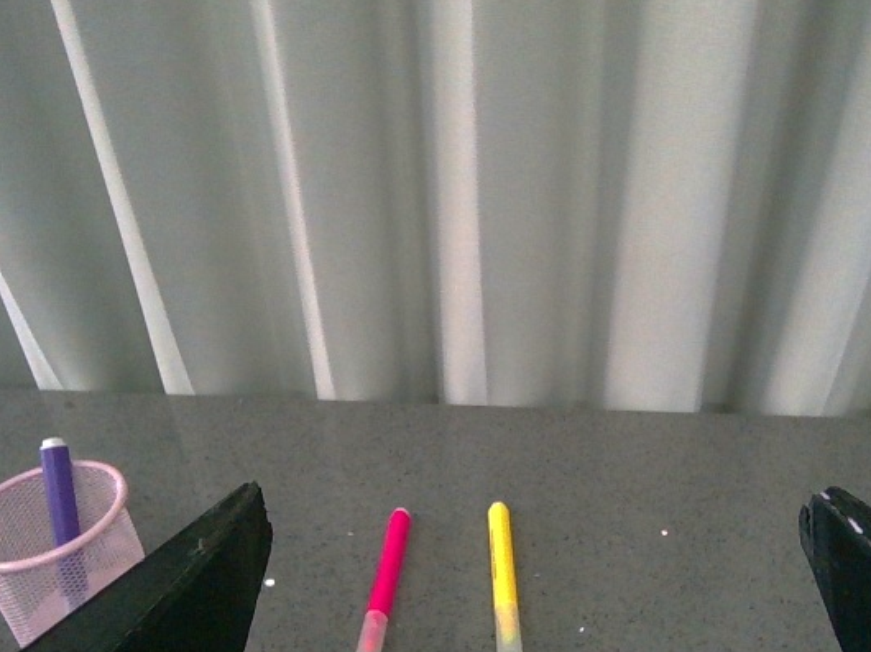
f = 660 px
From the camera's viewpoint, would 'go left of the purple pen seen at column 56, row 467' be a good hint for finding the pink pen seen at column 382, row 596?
no
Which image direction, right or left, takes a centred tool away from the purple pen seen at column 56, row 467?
right
